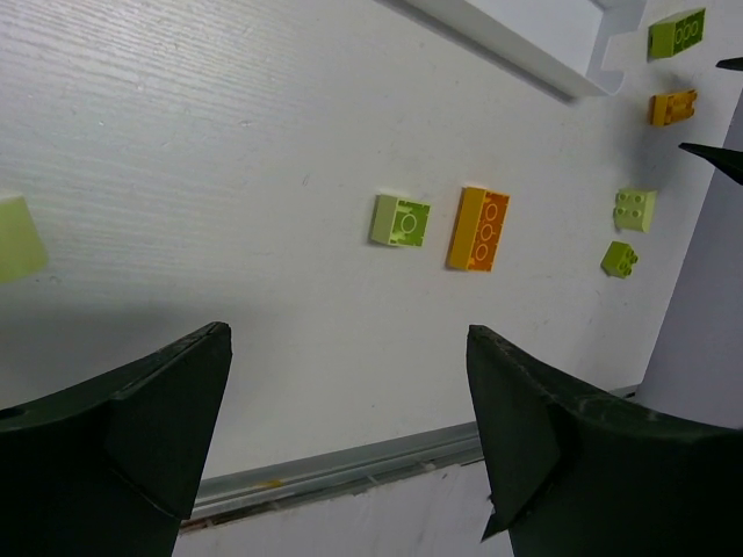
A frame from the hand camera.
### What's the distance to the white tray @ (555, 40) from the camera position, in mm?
From the viewpoint of this photo, the white tray @ (555, 40) is 370 mm away.

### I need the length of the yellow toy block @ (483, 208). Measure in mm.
The span of the yellow toy block @ (483, 208) along its longest direction is 64 mm.

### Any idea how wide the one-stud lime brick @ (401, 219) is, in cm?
The breadth of the one-stud lime brick @ (401, 219) is about 3.7 cm.

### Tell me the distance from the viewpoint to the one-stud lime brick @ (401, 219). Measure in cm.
From the lens, the one-stud lime brick @ (401, 219) is about 30.6 cm away.

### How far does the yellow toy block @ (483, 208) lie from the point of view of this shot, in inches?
From the viewpoint of this photo, the yellow toy block @ (483, 208) is 13.9 in away.

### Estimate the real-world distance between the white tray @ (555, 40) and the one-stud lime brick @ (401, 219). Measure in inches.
The Euclidean distance from the white tray @ (555, 40) to the one-stud lime brick @ (401, 219) measures 8.5 in.

